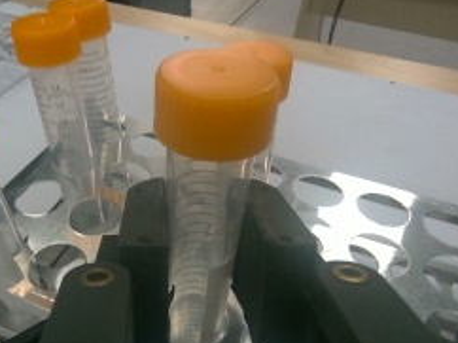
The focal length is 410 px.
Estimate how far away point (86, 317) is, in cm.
6.3
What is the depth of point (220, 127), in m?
0.065
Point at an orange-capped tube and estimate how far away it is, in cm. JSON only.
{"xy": [216, 86], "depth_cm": 6.4}
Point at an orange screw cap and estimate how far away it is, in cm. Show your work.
Position in the image: (46, 38)
Edge pixels: (14, 40), (80, 40)
Apparent size = 80 - 14 = 66 px
Physical size ≈ 2.0 cm
Depth = focal length × physical size / apparent size = 410 × 2.0 / 66 = 12.4 cm
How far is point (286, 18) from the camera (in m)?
2.280
